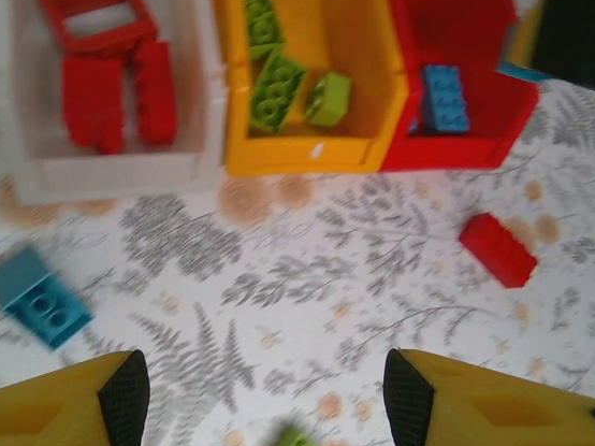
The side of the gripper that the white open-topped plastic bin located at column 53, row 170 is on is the left.
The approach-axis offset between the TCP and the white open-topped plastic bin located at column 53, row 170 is 0.158 metres.
